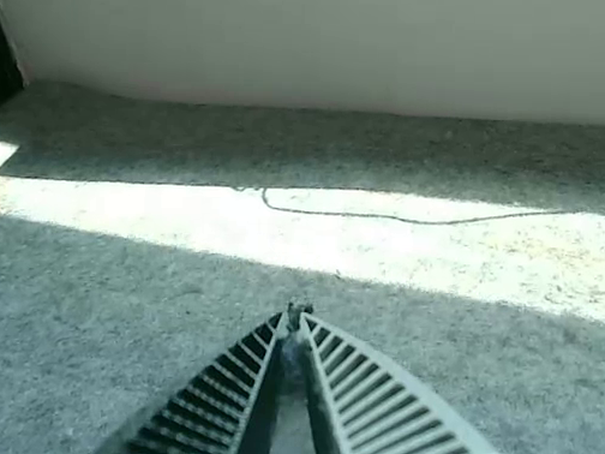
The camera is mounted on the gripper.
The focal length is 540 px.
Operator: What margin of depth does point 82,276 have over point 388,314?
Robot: 45 millimetres
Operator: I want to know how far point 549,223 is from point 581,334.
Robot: 88 millimetres
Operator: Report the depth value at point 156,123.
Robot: 482 millimetres
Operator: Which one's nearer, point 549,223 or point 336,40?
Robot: point 549,223
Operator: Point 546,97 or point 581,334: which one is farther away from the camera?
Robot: point 546,97
